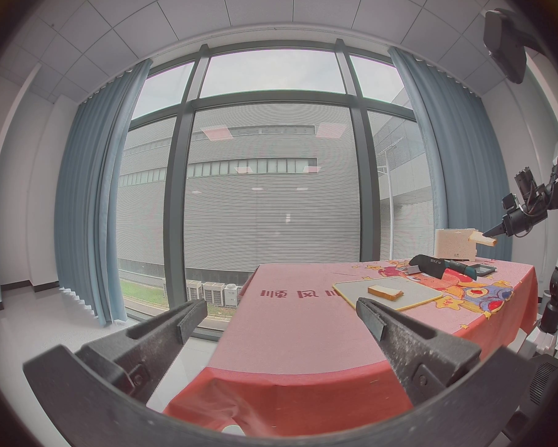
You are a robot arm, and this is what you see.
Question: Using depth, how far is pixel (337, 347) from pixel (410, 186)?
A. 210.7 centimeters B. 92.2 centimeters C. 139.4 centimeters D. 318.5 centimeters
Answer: C

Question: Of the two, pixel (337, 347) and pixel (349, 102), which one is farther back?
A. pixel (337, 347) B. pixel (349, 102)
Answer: B

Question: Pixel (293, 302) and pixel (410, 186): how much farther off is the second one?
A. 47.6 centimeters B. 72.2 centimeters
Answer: B

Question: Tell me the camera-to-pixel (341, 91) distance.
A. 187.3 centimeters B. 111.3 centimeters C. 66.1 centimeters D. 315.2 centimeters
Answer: B

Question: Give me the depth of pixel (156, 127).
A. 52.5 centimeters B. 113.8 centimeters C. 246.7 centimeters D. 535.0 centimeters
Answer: B

